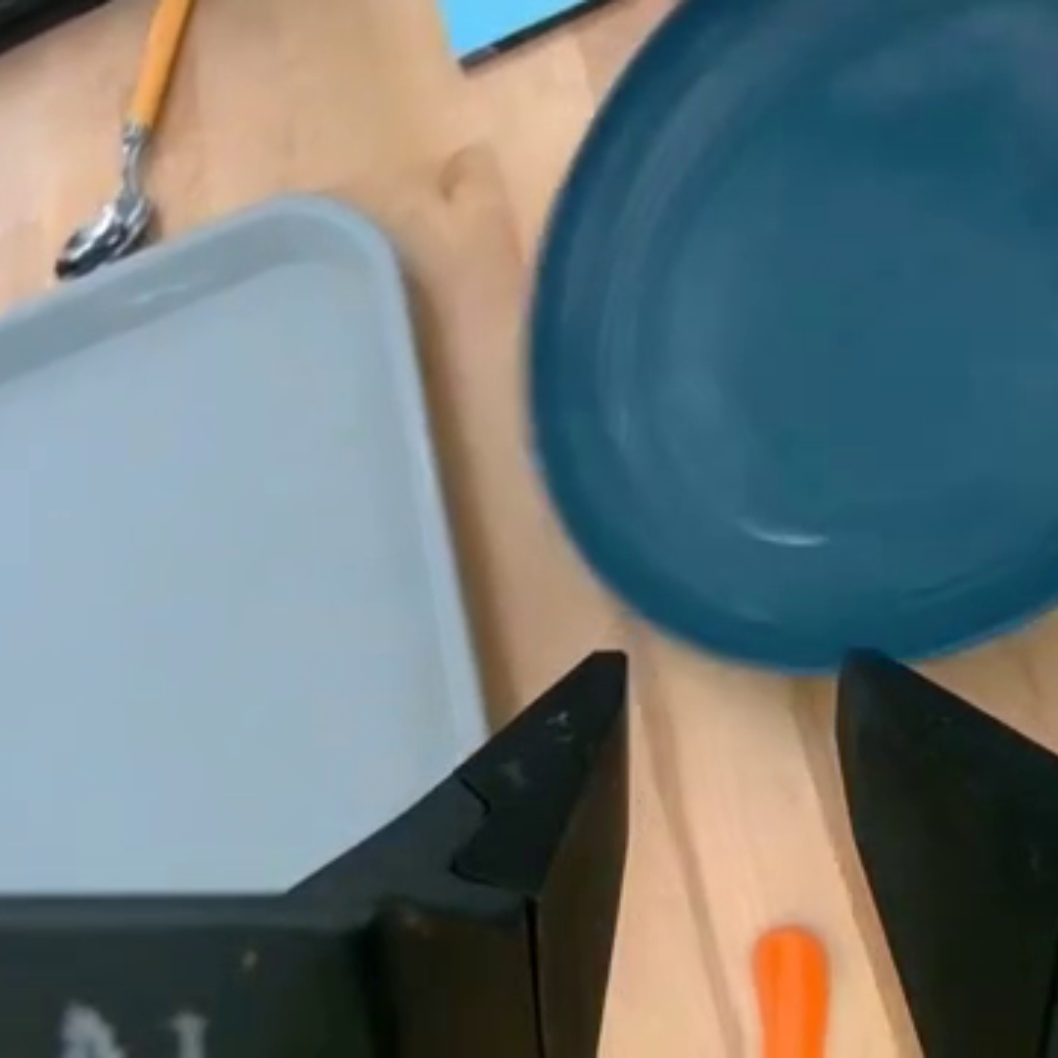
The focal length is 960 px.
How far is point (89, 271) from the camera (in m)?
0.442
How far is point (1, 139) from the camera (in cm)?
49.9
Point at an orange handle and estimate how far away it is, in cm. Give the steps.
Pixel: (789, 985)
Opposite edges: (753, 990), (830, 990)
Apparent size = 830 − 753 = 77 px
Real size ≈ 2.2 cm
Depth = focal length × real size / apparent size = 960 × 2.2 / 77 = 27.4 cm
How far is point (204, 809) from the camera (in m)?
0.345
